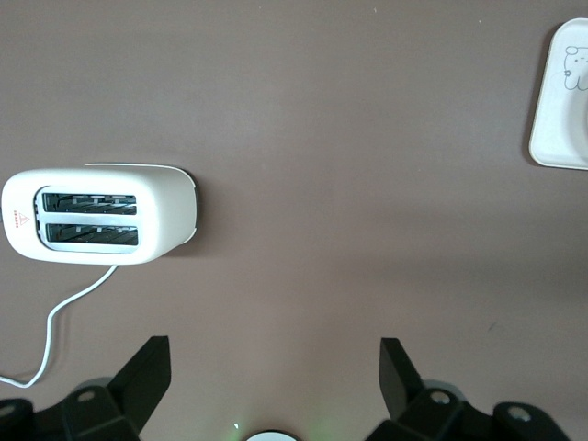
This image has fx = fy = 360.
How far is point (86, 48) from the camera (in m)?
0.58
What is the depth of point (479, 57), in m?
0.56
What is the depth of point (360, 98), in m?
0.58
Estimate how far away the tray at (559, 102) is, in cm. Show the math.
True size ≈ 21.2 cm
Opposite edges: (558, 28), (558, 167)
Apparent size = 167 - 28 = 139 px
Depth = focal length × true size / apparent size = 360 × 21.2 / 139 = 54.9 cm
